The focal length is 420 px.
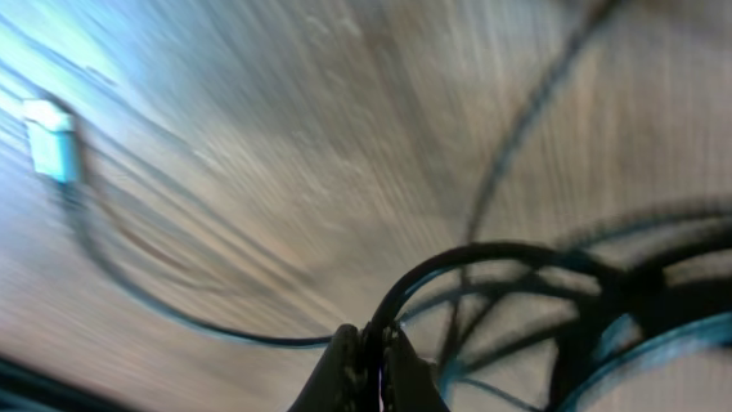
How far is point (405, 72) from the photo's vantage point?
15.4cm

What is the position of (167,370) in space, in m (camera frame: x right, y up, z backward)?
(-0.138, -0.115, -0.296)

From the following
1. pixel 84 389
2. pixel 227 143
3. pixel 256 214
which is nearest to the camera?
pixel 227 143

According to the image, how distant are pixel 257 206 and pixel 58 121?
0.082 meters

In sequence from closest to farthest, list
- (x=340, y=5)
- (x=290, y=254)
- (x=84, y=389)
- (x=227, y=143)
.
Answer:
(x=340, y=5), (x=227, y=143), (x=290, y=254), (x=84, y=389)

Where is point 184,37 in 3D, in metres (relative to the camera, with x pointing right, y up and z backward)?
(-0.061, 0.057, -0.141)

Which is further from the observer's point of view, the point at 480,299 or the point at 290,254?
the point at 480,299

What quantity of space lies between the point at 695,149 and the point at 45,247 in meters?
0.311

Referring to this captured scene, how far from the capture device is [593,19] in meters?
0.143

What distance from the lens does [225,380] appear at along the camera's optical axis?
31.2 cm

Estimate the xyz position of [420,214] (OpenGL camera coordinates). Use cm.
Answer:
(2.7, -0.4, -20.5)

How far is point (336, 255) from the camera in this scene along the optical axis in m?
0.222

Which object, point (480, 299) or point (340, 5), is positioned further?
point (480, 299)

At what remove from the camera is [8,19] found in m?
0.134

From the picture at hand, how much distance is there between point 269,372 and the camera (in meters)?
0.307

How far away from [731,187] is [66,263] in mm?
339

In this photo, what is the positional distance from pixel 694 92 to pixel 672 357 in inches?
10.58

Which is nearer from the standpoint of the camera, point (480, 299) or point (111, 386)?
point (480, 299)

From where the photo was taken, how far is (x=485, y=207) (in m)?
0.204

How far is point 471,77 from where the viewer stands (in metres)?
0.156

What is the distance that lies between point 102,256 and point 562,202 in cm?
23.2

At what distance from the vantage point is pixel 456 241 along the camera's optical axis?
0.723 ft

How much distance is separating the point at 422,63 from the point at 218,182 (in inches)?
3.94
